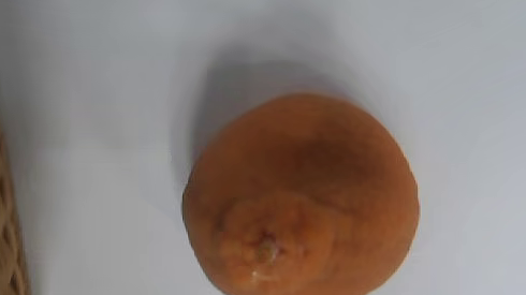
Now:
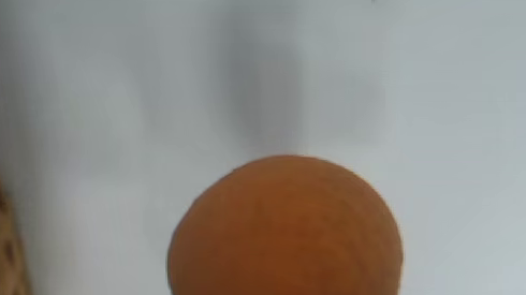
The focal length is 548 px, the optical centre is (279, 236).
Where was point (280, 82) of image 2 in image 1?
[268, 33]
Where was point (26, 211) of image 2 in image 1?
[17, 153]
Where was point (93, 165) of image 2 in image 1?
[85, 109]
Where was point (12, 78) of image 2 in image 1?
[9, 20]
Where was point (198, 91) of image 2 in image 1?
[189, 40]
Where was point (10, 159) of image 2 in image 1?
[3, 100]
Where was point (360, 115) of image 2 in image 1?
[342, 69]
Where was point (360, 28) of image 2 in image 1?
out of view
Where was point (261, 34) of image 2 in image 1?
out of view
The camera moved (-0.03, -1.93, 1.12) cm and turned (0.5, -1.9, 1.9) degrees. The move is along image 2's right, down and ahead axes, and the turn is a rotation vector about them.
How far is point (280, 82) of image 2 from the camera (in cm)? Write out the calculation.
Match in image 1: (268, 33)
Lens distortion: small
Without the rotation = (268, 33) rotated by (-0.5, 1.9, -1.9) degrees = (280, 39)
Disparity in y = 39 - 82 = -43 px
Pixels from centre = 39 - 236 = -197 px
Depth = (focal length × move down - pixels from centre × move ahead) / disparity = (548 × (-1.93) - (-197) × 1.12) / (-43) = (-1057.64 - (-220.64)) / (-43) = -837 / (-43) = 19.5 cm
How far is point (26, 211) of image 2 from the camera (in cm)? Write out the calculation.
Match in image 1: (17, 153)
Lens distortion: small
Without the rotation = (17, 153) rotated by (-0.5, 1.9, -1.9) degrees = (37, 167)
Disparity in y = 167 - 211 = -44 px
Pixels from centre = 167 - 236 = -69 px
Depth = (focal length × move down - pixels from centre × move ahead) / disparity = (548 × (-1.93) - (-69) × 1.12) / (-44) = (-1057.64 - (-77.28)) / (-44) = -980.36 / (-44) = 22.3 cm
